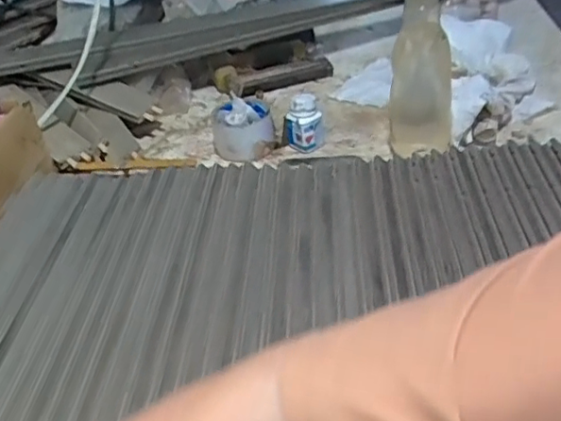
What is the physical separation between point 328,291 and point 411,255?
0.085 metres

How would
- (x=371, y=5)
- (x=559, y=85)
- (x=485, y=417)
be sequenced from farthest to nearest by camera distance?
(x=371, y=5) → (x=559, y=85) → (x=485, y=417)

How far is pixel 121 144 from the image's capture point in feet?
2.884

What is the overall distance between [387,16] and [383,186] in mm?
495

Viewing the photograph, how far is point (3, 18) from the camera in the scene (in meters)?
1.262

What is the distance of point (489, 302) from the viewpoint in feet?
0.709

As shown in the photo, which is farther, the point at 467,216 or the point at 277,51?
the point at 277,51

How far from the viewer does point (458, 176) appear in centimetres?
61.0

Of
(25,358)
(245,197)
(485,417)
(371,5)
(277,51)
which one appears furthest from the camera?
(277,51)

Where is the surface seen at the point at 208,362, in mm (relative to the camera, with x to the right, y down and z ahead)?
(-58, 122, 476)

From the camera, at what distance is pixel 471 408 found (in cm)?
20.1

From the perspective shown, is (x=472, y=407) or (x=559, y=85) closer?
(x=472, y=407)

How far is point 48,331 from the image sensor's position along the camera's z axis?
1.658 feet

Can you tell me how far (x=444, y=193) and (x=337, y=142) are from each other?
0.259 meters

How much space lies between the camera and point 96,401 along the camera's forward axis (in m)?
0.454

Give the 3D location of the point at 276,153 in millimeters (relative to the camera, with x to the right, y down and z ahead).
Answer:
(-6, -81, 843)

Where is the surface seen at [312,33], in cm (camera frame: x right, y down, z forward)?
(5.6, -31.3, 104.9)

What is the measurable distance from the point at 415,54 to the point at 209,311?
35.9 cm

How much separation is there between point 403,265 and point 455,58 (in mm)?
391

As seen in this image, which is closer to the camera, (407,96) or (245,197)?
(245,197)

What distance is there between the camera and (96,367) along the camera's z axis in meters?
0.466

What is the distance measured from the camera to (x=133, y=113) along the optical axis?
0.909m

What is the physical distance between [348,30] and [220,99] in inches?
10.23
